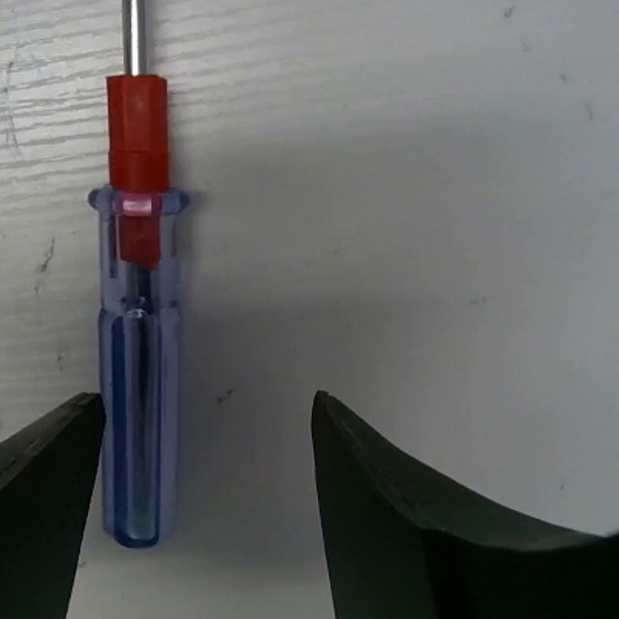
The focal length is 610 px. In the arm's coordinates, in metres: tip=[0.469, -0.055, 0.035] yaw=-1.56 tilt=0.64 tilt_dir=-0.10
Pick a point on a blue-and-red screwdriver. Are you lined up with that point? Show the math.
Blue-and-red screwdriver: pixel (138, 394)
Going straight down, the gripper lands at: (203, 385)
Gap right in the picture ≈ -0.017 m
Gap up in the picture ≈ 0.003 m
Picture right, in the arm's axes = (cos(yaw), sin(yaw)) = (cos(-1.56), sin(-1.56)) = (0.011, -1.000)
Picture up, in the arm's axes = (-sin(yaw), cos(yaw)) = (1.000, 0.011)
Move = gap right * picture right + gap up * picture up = -0.017 * (0.011, -1.000) + 0.003 * (1.000, 0.011) = (0.003, 0.017) m
New position = tip + move = (0.469, -0.055) + (0.003, 0.017) = (0.472, -0.038) m
Length of the move = sqrt(0.003^2 + 0.017^2) = 0.017 m
Lined up (within 0.02 m)? 0.017 < 0.02, so yes
